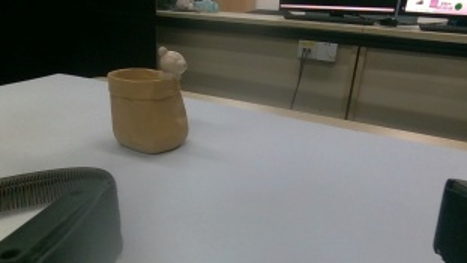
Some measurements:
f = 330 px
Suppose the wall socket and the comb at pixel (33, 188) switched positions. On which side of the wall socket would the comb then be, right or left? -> right
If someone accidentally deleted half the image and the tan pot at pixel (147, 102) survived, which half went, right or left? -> right
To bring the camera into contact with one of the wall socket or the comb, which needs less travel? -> the comb
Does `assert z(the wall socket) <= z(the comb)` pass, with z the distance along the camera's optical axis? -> no
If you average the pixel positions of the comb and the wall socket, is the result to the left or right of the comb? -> right
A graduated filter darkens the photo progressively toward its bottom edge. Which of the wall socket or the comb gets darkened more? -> the comb
